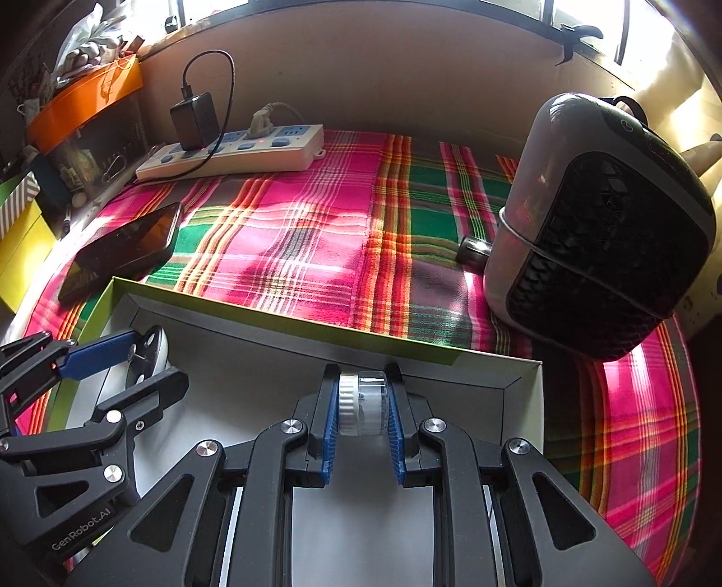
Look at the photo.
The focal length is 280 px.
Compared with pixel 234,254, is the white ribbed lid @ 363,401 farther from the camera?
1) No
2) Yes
1
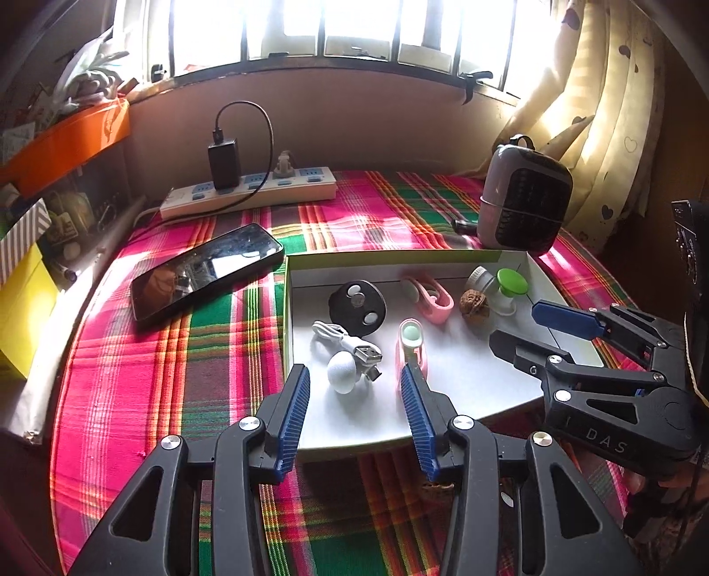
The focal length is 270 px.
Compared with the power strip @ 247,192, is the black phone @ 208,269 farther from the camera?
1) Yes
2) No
2
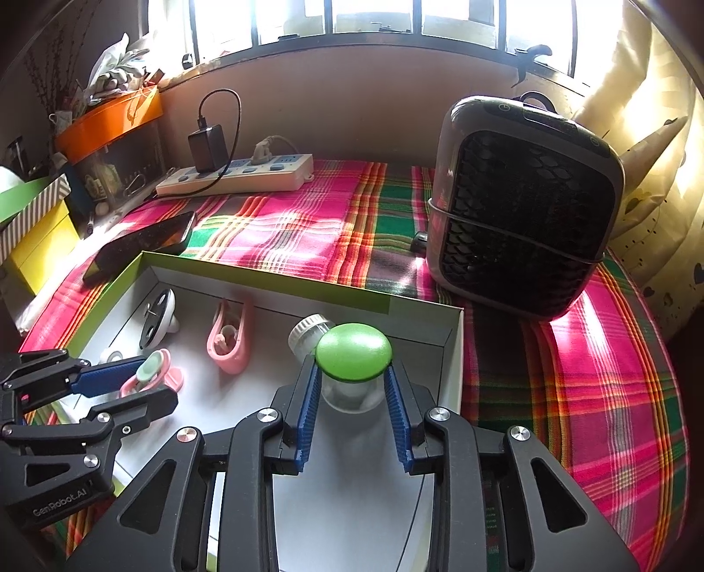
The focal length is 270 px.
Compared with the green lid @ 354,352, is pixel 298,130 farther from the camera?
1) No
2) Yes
2
